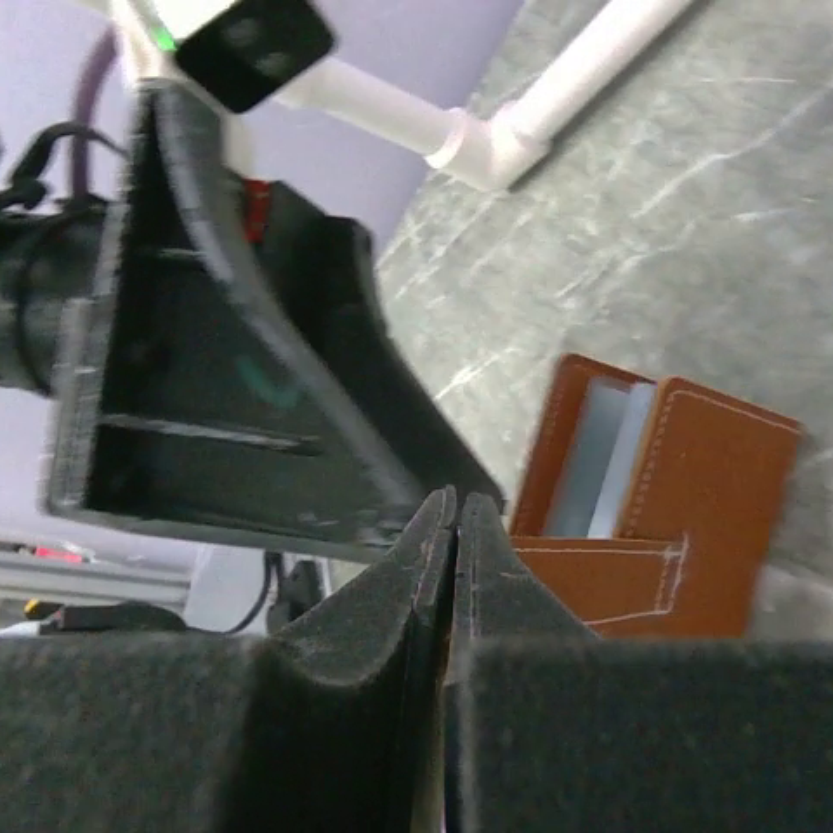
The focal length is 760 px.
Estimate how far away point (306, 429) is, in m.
0.172
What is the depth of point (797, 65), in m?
0.274
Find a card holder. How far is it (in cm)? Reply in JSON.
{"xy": [714, 495], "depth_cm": 22.3}
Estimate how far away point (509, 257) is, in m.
0.412
